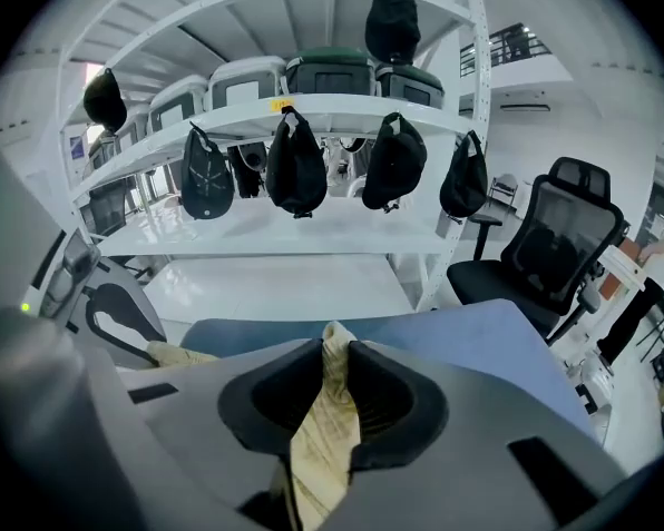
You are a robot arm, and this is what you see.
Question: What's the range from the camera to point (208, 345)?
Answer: ~21.0 centimeters

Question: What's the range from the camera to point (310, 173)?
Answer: ~36.7 centimeters

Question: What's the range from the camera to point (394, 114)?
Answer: ~31.3 centimeters

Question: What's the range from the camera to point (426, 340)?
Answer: ~21.9 centimeters

